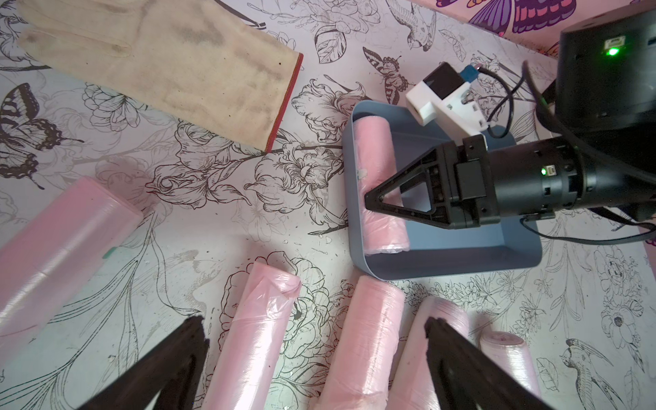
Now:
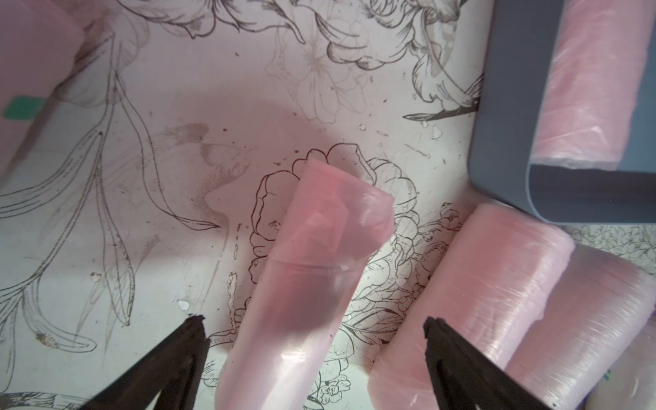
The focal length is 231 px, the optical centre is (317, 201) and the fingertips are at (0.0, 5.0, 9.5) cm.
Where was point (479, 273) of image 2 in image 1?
[358, 317]
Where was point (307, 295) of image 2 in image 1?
[253, 337]
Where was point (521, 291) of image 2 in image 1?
[377, 322]
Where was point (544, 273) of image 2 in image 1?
[387, 309]
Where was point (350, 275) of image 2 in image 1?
[277, 321]
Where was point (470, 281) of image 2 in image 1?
[355, 324]
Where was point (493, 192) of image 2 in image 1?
[362, 269]
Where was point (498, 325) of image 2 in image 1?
[370, 346]
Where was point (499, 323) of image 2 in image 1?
[371, 345]
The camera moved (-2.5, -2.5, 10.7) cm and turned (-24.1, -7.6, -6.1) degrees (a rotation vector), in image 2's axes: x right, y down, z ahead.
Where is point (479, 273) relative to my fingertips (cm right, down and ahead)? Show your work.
Same point in image 1: (358, 317)
Lens distortion: small
Without the rotation = (358, 317) rotated by (24.1, 7.6, 6.1) degrees = (378, 218)
Parallax in x = 378 - 479 = -101 px
Pixels from centre = 378 - 317 = 61 px
Depth = (focal length · move right - pixels from centre · move ahead) / parallax = (231 · (-2.5) - 61 · 10.7) / (-101) = (-577.5 - 652.7) / (-101) = -1230.2 / (-101) = 12.2 cm
Right of the camera ≈ 8.6 cm
Down from the camera ≈ 3.6 cm
Offset = (right, down, depth) - fingertips = (8.6, 3.6, 12.2) - (0.0, 5.0, 9.5) = (8.6, -1.4, 2.7) cm
Between the fingers? no
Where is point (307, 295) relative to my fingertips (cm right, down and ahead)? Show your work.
Same point in image 1: (253, 337)
Lens distortion: small, but non-square pixels can throw off triangulation
Estimated depth ≈ 9.5 cm
Right of the camera ≈ -0.4 cm
Down from the camera ≈ 3.6 cm
Offset = (right, down, depth) - fingertips = (-0.4, 3.6, 9.5) - (0.0, 5.0, 9.5) = (-0.4, -1.4, 0.0) cm
Between the fingers? maybe
